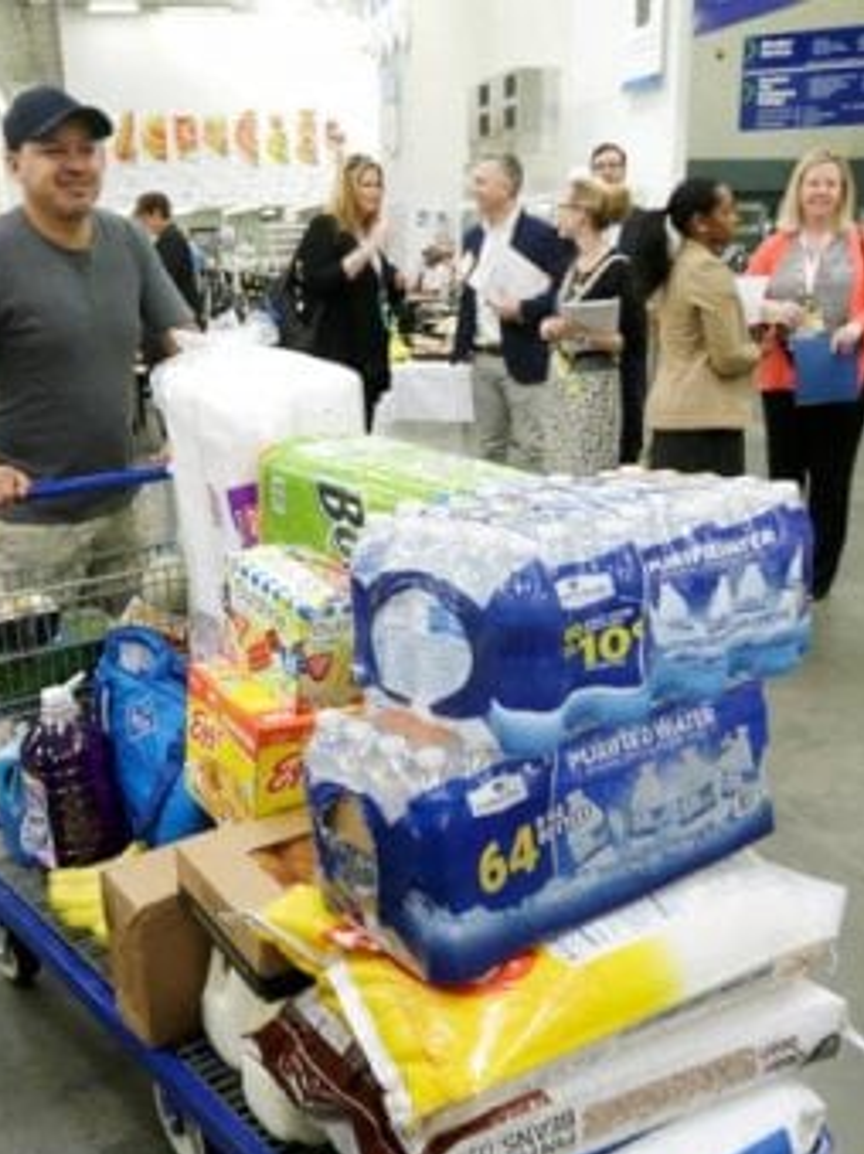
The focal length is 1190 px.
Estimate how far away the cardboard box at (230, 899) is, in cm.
158.3
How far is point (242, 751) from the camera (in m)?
1.691
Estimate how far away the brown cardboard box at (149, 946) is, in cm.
177.3
